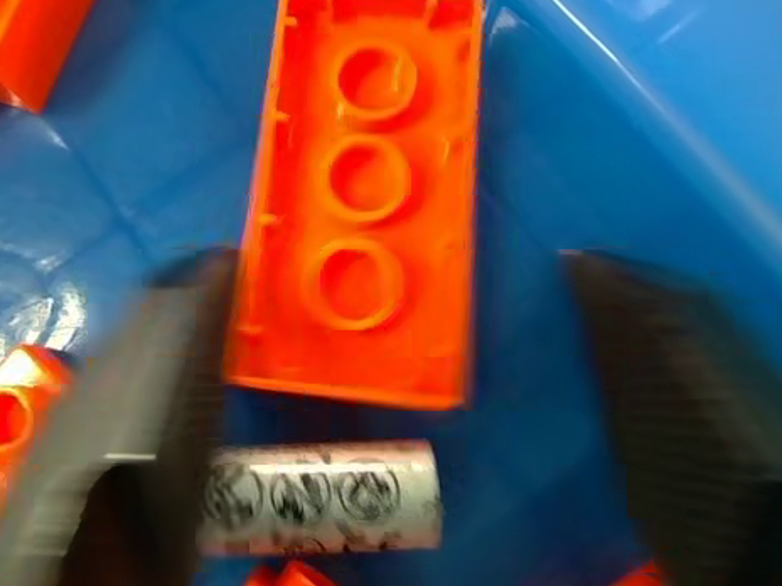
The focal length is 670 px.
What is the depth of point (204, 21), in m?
0.125
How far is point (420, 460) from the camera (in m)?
0.089
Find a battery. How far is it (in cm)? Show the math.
Location: (319, 495)
Opposite edges: (318, 444), (323, 552)
Apparent size = √((323 - 318)² + (552 - 444)²) = 108 px
Actual size ≈ 1.4 cm
Distance from the camera = focal length · actual size / apparent size = 670 · 1.4 / 108 = 8.7 cm
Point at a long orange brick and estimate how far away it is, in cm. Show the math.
Location: (364, 261)
Opposite edges: (253, 184), (474, 202)
Apparent size = √((474 - 253)² + (202 - 184)²) = 222 px
Actual size ≈ 3.2 cm
Distance from the camera = focal length · actual size / apparent size = 670 · 3.2 / 222 = 9.7 cm
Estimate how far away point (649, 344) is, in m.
0.074
